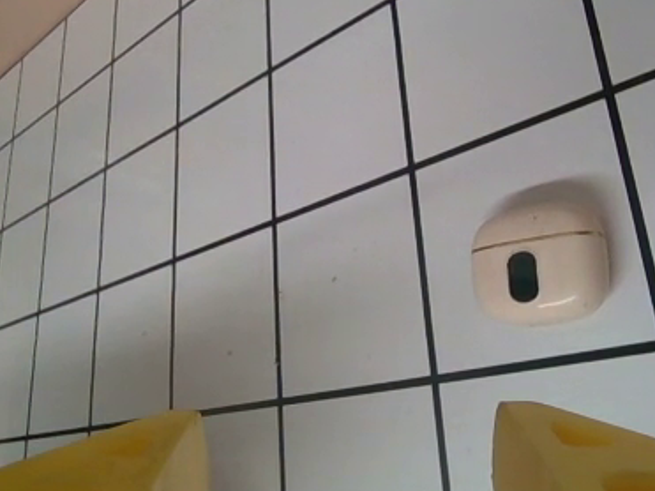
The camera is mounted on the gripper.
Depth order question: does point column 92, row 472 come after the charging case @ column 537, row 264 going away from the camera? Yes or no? no
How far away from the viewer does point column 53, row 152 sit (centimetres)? Depth: 64.3 centimetres.
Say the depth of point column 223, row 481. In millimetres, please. Depth: 396 millimetres.
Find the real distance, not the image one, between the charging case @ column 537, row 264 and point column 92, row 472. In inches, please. They're about 8.3 inches apart.
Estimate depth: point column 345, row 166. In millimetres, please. 372 millimetres.
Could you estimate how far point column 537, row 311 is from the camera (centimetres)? Point column 537, row 311 sits about 25.9 centimetres away.
